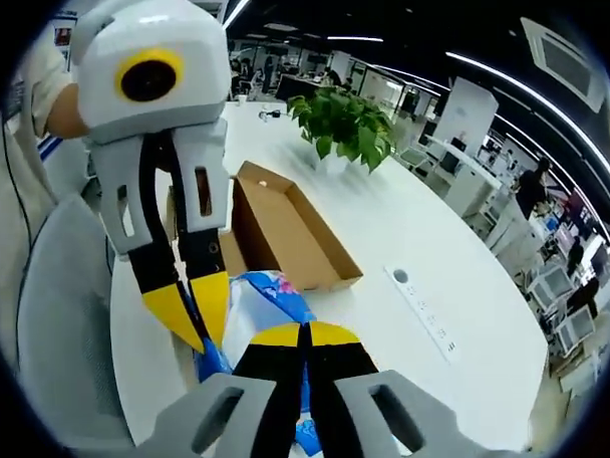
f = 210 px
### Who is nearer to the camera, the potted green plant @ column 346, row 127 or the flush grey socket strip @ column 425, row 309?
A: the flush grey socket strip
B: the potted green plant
A

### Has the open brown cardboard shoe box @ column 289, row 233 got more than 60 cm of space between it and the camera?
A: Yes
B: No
B

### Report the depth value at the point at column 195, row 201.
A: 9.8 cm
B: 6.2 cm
A

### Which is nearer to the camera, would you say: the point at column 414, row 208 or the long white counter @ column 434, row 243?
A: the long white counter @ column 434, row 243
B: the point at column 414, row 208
A

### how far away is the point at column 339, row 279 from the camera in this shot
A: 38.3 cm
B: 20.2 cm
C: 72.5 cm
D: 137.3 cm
A

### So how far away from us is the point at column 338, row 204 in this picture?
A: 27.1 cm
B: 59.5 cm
B

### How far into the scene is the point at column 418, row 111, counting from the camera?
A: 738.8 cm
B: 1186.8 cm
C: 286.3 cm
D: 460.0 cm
D

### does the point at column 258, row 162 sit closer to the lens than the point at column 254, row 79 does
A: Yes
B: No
A

